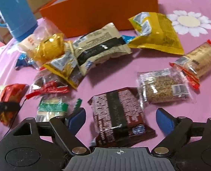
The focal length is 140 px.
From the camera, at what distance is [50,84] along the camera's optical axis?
0.668 ft

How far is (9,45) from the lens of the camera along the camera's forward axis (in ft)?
1.686

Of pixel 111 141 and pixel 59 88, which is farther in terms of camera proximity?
pixel 59 88

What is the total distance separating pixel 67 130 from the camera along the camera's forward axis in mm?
81

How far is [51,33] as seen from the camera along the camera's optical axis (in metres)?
0.294

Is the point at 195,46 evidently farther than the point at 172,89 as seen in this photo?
Yes

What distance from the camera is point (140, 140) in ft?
0.454

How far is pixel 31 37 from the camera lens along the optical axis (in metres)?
0.292

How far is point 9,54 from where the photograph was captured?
1.446ft

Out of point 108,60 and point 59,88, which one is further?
point 108,60

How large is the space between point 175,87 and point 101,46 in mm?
122

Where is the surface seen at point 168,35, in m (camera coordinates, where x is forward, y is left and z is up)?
(0.201, -0.103, 0.083)

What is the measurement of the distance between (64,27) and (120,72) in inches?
8.14

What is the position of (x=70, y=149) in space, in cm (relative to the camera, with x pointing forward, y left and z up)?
(6.1, 1.8, -3.1)

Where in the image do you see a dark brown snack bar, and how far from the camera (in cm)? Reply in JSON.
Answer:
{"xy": [119, 115], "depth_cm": 12.8}

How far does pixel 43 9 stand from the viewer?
28.4 cm

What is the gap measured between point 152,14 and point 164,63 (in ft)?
0.335

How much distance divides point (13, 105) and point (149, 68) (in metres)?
0.245
